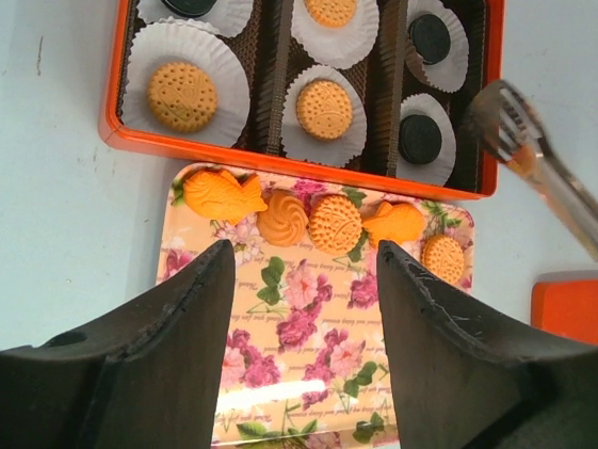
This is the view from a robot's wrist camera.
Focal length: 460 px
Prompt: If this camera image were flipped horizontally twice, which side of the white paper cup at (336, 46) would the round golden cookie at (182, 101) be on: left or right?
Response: Left.

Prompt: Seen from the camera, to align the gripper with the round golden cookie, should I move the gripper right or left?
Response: Left.

